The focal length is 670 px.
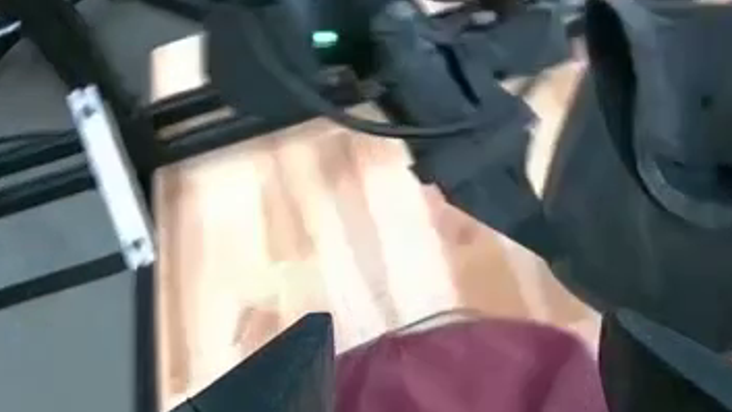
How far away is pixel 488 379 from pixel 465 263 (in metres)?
0.200

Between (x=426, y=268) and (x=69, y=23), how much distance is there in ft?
1.077

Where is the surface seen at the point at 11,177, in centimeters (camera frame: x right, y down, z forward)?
(-34.0, -2.7, 67.5)

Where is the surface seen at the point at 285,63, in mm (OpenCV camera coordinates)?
(-35, -63, 305)

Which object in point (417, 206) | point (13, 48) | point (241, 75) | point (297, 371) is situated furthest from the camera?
point (13, 48)

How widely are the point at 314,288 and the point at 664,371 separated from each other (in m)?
0.459

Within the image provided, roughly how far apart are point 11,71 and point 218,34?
7.611ft

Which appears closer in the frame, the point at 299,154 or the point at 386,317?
the point at 386,317

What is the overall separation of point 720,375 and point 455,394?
9.91 inches

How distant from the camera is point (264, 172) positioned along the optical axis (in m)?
0.623

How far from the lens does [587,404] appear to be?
0.281 meters

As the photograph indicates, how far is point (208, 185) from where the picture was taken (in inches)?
24.73

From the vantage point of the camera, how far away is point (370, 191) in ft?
1.902

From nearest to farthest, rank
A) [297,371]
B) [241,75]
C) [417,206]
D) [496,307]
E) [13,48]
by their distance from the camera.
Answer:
[297,371], [241,75], [496,307], [417,206], [13,48]

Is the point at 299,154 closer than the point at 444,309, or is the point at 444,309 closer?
the point at 444,309

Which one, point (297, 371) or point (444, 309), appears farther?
point (444, 309)

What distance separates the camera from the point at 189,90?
0.681 meters

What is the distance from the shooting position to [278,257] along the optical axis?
558mm

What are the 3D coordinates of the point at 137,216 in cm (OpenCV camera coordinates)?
(-19.2, 1.0, 58.7)

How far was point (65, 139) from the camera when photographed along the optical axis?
0.681m

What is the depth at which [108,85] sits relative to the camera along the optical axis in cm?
58.1

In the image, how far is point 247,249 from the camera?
572 millimetres

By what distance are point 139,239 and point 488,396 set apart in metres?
0.374
